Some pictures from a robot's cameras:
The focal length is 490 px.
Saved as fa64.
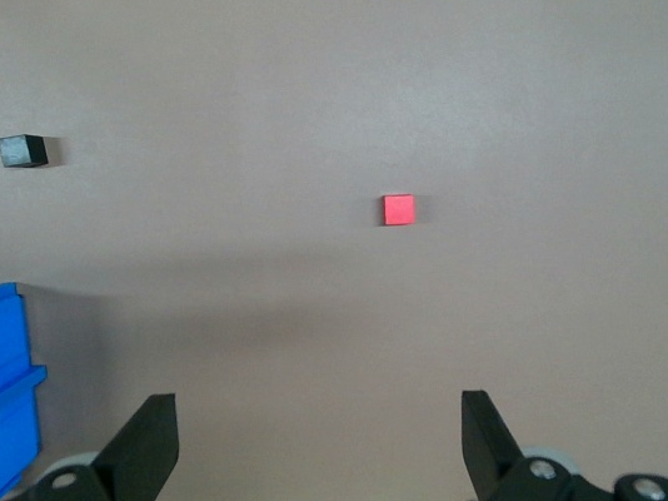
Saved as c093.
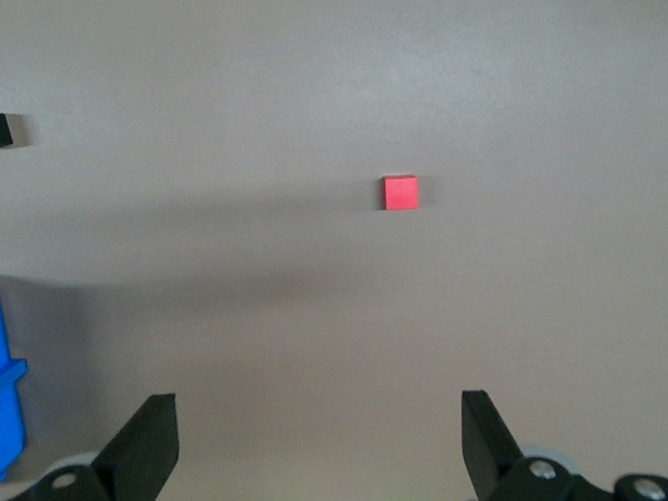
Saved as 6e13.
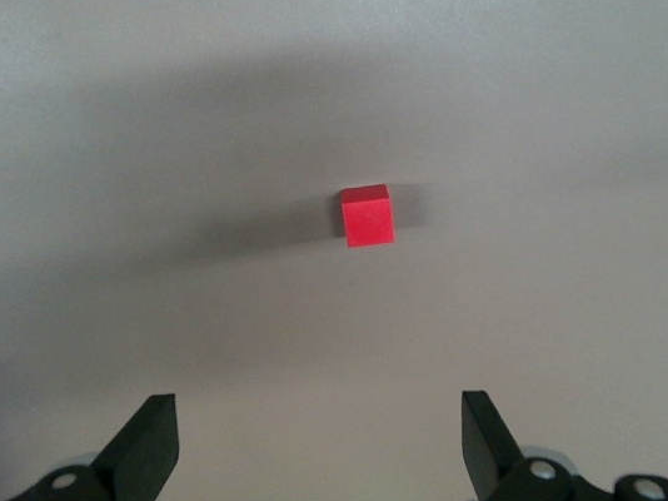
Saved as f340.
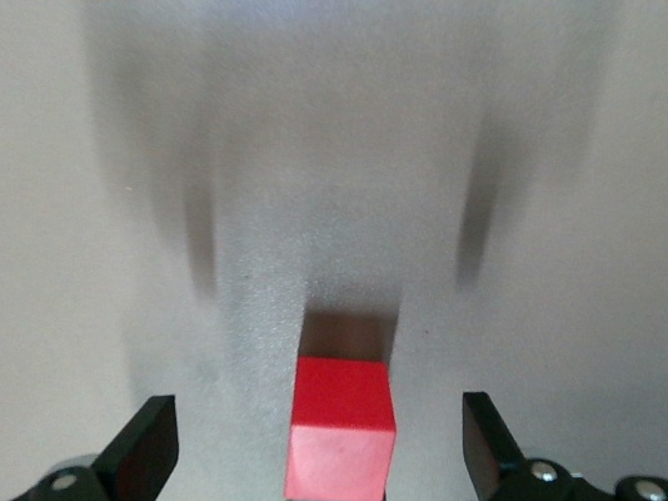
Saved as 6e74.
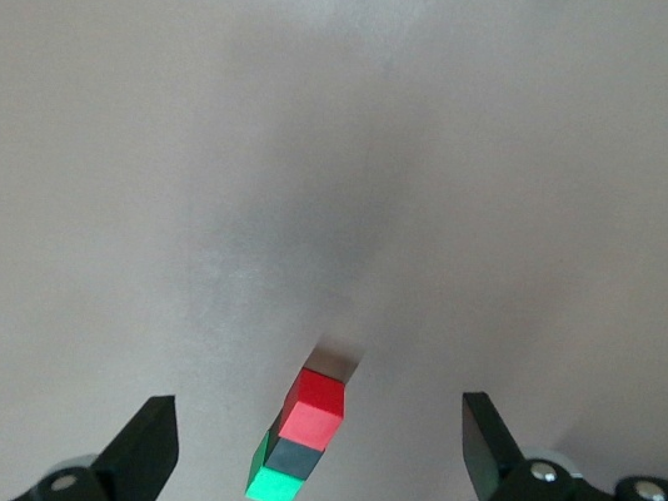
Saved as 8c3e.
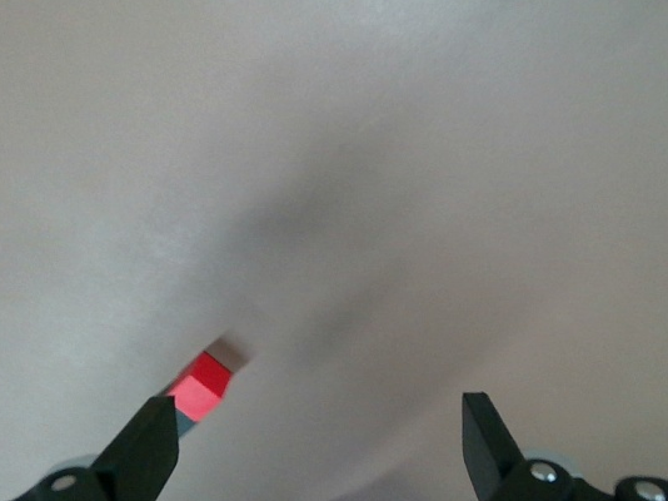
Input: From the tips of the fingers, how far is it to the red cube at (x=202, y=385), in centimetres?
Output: 27.2 cm, roughly.
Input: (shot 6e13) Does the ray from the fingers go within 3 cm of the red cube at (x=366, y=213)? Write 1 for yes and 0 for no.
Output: 0
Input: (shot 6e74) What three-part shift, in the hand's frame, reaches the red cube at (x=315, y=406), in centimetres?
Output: 1.2 cm left, 8.4 cm down and 15.9 cm forward, relative to the hand.
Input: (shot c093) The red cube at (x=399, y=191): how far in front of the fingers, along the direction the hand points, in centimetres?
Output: Approx. 38.8 cm.
